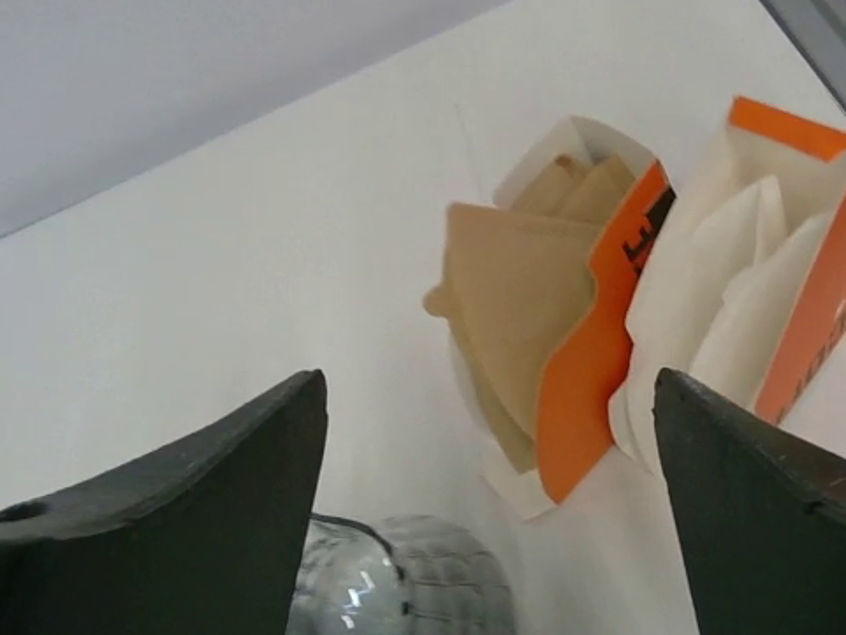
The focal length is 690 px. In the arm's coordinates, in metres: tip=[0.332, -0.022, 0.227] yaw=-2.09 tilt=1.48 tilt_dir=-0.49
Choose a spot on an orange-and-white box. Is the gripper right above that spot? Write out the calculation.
Orange-and-white box: pixel (600, 324)
Where the gripper would land: (640, 573)
Offset right in the image ≈ 0.008 m (measured parallel to the ground, though from here the point appears left of the landing spot)
Offset up in the image ≈ 0.081 m
Image right, in the arm's axes = (cos(yaw), sin(yaw)) = (cos(-2.09), sin(-2.09)) = (-0.496, -0.868)
Image up, in the arm's axes = (-sin(yaw), cos(yaw)) = (0.868, -0.496)
Move = offset right · image right + offset up · image up = 0.008 · (-0.496, -0.868) + 0.081 · (0.868, -0.496) = (0.066, -0.047) m
New position = tip + move = (0.332, -0.022) + (0.066, -0.047) = (0.398, -0.069) m
Distance to move = √(0.066² + (-0.047)²) = 0.081 m
Lined up (within 0.02 m)? 0.081 ≥ 0.02, so no
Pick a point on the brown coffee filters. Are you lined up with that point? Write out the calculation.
Brown coffee filters: pixel (512, 313)
Where the gripper would land: (640, 573)
Offset right in the image ≈ -0.024 m
Offset up in the image ≈ 0.083 m
Image right, in the arm's axes = (cos(yaw), sin(yaw)) = (cos(-2.09), sin(-2.09)) = (-0.496, -0.868)
Image up, in the arm's axes = (-sin(yaw), cos(yaw)) = (0.868, -0.496)
Move = offset right · image right + offset up · image up = -0.024 · (-0.496, -0.868) + 0.083 · (0.868, -0.496) = (0.084, -0.020) m
New position = tip + move = (0.332, -0.022) + (0.084, -0.020) = (0.416, -0.042) m
Distance to move = √(0.084² + (-0.020)²) = 0.086 m
Lined up (within 0.02 m)? 0.086 ≥ 0.02, so no
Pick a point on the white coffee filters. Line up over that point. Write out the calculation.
White coffee filters: pixel (741, 296)
Where the gripper would land: (640, 573)
Offset right in the image ≈ 0.064 m
Offset up in the image ≈ 0.070 m
Image right, in the arm's axes = (cos(yaw), sin(yaw)) = (cos(-2.09), sin(-2.09)) = (-0.496, -0.868)
Image up, in the arm's axes = (-sin(yaw), cos(yaw)) = (0.868, -0.496)
Move = offset right · image right + offset up · image up = 0.064 · (-0.496, -0.868) + 0.070 · (0.868, -0.496) = (0.029, -0.090) m
New position = tip + move = (0.332, -0.022) + (0.029, -0.090) = (0.361, -0.112) m
Distance to move = √(0.029² + (-0.090)²) = 0.095 m
Lined up before moving (within 0.02 m)? 0.095 ≥ 0.02, so no
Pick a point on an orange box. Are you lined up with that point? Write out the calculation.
Orange box: pixel (820, 296)
Where the gripper would land: (640, 573)
Offset right in the image ≈ 0.093 m
Offset up in the image ≈ 0.076 m
Image right, in the arm's axes = (cos(yaw), sin(yaw)) = (cos(-2.09), sin(-2.09)) = (-0.496, -0.868)
Image up, in the arm's axes = (-sin(yaw), cos(yaw)) = (0.868, -0.496)
Move = offset right · image right + offset up · image up = 0.093 · (-0.496, -0.868) + 0.076 · (0.868, -0.496) = (0.020, -0.118) m
New position = tip + move = (0.332, -0.022) + (0.020, -0.118) = (0.352, -0.140) m
Distance to move = √(0.020² + (-0.118)²) = 0.120 m
Lined up (within 0.02 m)? 0.120 ≥ 0.02, so no
